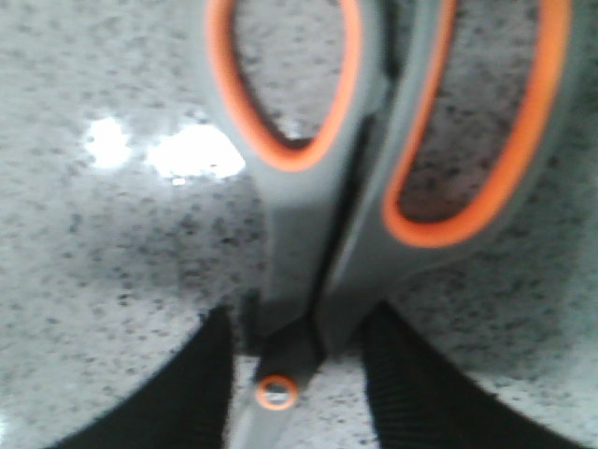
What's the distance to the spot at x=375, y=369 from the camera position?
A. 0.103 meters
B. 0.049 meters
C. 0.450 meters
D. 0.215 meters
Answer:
A
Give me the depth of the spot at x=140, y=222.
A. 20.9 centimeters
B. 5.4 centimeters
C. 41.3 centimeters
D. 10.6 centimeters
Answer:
D
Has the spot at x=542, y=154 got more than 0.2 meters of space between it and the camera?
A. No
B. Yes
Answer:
A
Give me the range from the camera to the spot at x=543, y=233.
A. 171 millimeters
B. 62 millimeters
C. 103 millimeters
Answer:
C
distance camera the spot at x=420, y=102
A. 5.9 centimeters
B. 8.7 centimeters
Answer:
B
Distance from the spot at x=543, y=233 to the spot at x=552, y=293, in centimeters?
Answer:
1.6 centimeters.
